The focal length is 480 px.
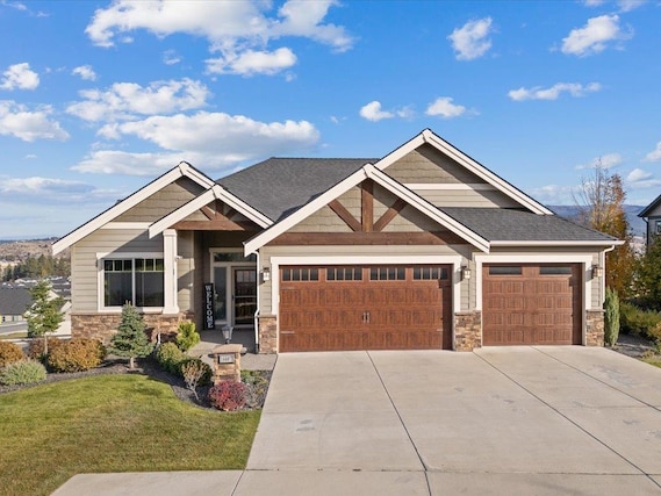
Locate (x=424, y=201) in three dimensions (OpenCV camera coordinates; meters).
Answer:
(2.51, -1.24, 12.81)

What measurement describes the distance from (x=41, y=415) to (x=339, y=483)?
5463 mm

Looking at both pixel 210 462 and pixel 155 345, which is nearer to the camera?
pixel 210 462

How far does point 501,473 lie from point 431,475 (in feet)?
2.97

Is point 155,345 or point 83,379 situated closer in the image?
point 83,379

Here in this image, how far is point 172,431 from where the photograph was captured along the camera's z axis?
7465 mm

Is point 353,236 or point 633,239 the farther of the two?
point 633,239

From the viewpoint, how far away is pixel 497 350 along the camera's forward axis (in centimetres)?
1342

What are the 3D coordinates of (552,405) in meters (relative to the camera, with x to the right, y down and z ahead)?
(4.02, 2.86, 8.66)

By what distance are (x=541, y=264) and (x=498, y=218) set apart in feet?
6.67

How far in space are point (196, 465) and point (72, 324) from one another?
10.3 metres

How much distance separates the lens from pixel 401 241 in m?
13.1

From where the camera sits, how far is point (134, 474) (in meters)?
6.13

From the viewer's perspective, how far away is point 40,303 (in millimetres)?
13573

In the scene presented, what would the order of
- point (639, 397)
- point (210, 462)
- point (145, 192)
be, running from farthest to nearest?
point (145, 192) → point (639, 397) → point (210, 462)

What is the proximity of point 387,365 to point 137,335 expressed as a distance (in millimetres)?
6094

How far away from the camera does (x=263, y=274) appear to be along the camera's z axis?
12930mm

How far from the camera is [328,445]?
6965 mm

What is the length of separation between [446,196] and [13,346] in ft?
41.9

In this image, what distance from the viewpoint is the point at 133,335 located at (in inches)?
467

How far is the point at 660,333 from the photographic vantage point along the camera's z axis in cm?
1355

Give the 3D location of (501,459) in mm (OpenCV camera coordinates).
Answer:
(2303, 2849, 6466)

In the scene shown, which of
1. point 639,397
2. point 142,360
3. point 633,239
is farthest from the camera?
point 633,239
